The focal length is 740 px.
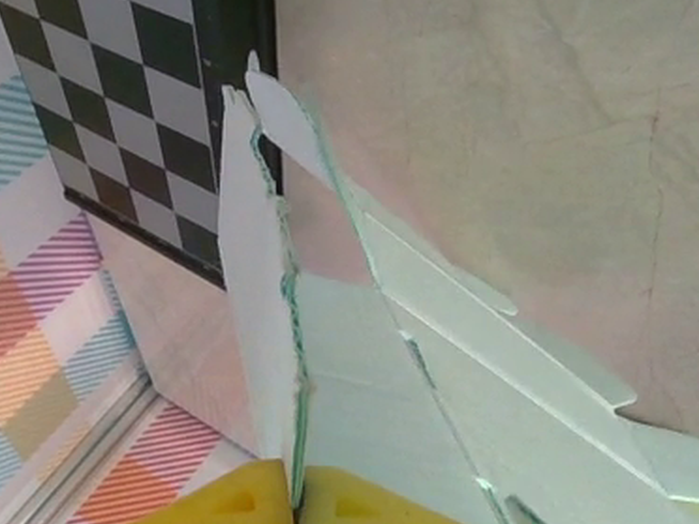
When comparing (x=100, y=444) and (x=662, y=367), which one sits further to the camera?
(x=100, y=444)

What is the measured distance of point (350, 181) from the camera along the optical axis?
0.405 metres

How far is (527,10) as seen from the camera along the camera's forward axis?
288 mm

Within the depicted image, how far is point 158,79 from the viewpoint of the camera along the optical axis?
38.0 centimetres

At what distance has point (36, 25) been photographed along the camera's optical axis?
40.7 cm

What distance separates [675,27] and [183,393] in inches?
28.30

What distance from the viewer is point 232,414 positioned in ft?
2.662

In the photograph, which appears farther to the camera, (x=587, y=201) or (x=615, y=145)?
(x=587, y=201)

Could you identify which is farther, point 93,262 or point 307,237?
point 93,262

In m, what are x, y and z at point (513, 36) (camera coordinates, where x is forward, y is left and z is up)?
(0.299, -0.066, 0.091)

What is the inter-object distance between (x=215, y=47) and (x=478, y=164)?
5.39 inches

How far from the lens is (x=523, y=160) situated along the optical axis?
34.4cm

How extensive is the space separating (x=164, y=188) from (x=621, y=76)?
279 millimetres

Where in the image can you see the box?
(442, 399)

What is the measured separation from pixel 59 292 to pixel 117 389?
227mm

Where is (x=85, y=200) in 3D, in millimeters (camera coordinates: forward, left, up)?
(537, 198, 46)

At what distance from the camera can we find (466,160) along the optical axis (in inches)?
14.26

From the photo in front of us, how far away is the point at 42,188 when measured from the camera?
24.82 inches
